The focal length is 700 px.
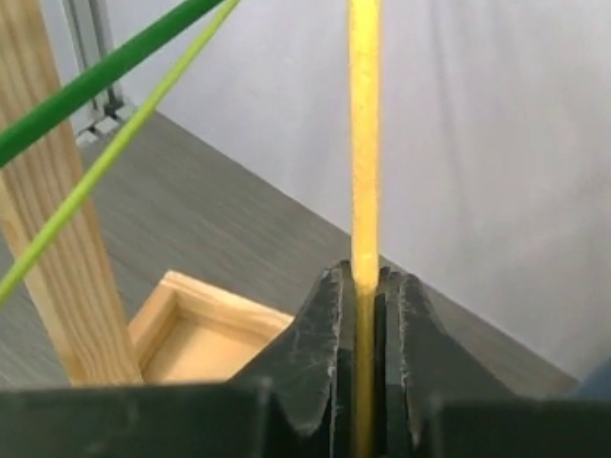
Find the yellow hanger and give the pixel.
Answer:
[366,47]

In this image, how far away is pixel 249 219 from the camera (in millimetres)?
722

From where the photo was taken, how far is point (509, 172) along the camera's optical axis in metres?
0.529

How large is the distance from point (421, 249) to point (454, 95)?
0.184m

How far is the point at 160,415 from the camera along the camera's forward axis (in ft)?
0.119

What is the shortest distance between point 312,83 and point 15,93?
345mm

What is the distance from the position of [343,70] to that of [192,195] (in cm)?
23.2

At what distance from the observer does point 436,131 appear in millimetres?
553

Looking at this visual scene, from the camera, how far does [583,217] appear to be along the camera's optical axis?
0.508 m

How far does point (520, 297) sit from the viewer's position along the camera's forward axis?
610mm

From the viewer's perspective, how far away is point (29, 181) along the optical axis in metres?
0.337

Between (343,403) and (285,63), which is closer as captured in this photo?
(343,403)

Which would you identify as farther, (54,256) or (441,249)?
(441,249)

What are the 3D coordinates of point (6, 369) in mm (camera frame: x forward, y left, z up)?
(610, 244, -115)

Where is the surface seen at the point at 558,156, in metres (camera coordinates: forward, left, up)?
(0.488, -0.182, 0.052)

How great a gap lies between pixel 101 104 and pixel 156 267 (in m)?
0.248

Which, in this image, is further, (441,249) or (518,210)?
(441,249)

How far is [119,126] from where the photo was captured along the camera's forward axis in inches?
31.21
